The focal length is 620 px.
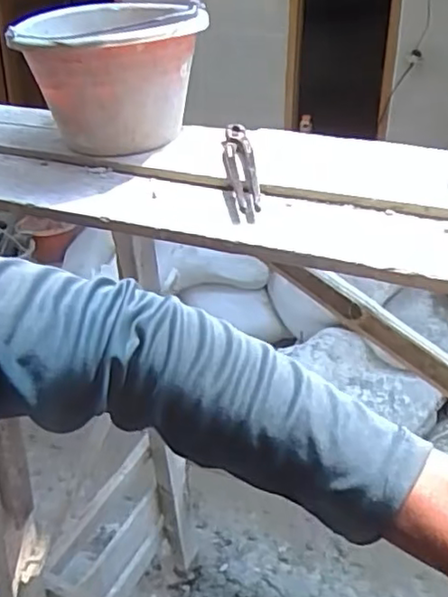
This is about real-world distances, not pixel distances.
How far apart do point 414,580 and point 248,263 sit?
1075 millimetres

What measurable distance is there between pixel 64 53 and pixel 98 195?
0.547ft

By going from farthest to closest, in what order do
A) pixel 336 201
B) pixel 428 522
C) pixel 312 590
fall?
pixel 312 590
pixel 336 201
pixel 428 522

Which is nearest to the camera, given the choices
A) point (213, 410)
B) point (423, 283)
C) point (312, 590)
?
point (213, 410)

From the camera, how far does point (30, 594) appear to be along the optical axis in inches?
42.14

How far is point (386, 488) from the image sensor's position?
1.149 feet

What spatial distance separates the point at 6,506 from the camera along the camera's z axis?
3.097ft

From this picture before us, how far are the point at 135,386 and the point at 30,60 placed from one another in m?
0.482

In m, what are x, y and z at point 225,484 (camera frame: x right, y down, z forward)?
(0.000, 0.548, 1.958)

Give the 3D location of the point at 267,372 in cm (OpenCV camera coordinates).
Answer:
(2.6, 4.4, 38.9)

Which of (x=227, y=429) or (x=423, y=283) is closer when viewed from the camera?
(x=227, y=429)

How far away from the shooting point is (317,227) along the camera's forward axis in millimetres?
647

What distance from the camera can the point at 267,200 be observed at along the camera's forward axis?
67.7cm

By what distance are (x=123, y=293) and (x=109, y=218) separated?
0.890 feet

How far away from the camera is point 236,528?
71.71 inches

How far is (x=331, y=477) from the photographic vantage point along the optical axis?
0.362 m

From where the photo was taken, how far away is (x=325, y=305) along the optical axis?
1.071 m

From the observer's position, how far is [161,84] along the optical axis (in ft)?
2.394

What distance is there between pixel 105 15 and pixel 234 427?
2.220ft

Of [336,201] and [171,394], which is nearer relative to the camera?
[171,394]

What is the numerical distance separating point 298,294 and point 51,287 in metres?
0.748

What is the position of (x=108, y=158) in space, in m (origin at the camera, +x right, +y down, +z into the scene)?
(-0.146, -0.178, 0.764)
